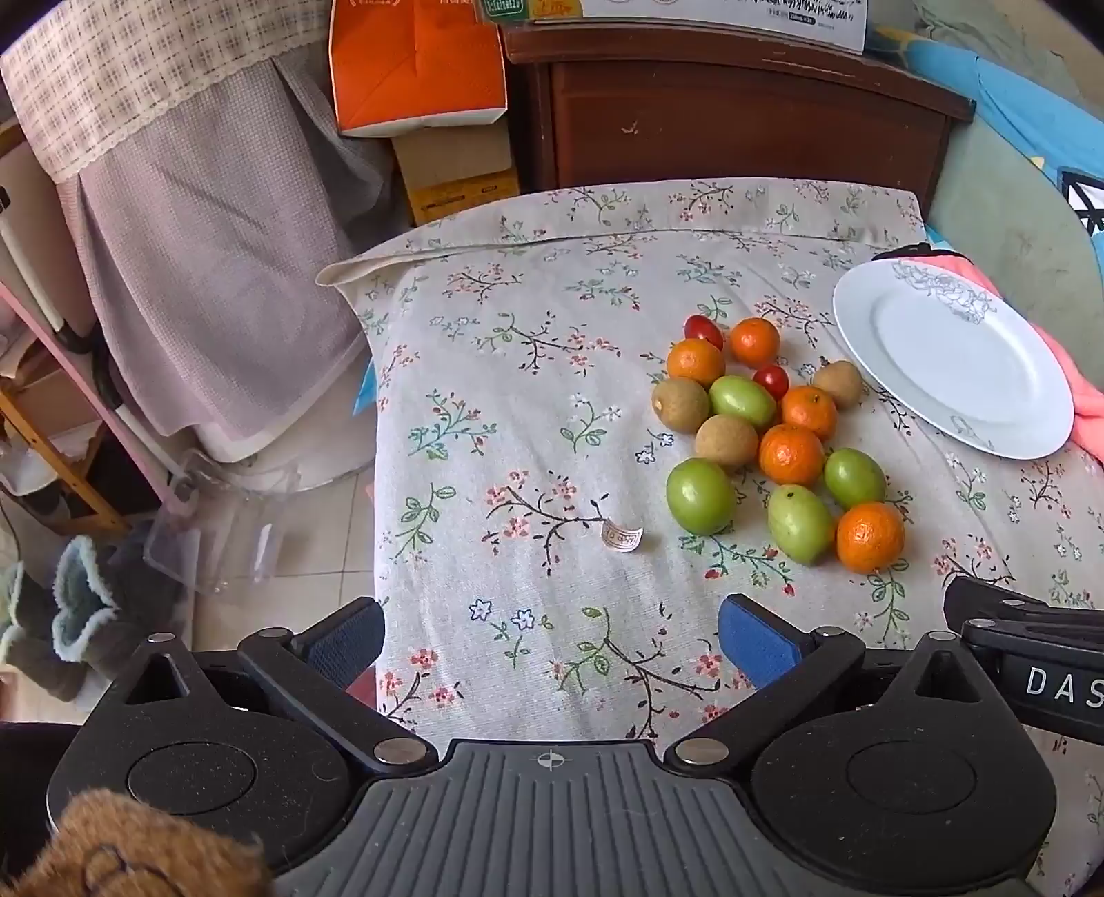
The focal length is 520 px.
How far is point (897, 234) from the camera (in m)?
0.401
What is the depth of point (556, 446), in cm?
25.3
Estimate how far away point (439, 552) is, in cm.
22.3
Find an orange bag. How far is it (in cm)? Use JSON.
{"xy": [408, 63], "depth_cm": 35.5}
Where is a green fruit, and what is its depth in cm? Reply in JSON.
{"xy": [699, 490], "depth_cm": 20.5}
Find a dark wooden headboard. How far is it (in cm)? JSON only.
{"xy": [607, 104], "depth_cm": 34.4}
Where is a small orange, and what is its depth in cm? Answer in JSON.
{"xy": [871, 530], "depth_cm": 18.1}
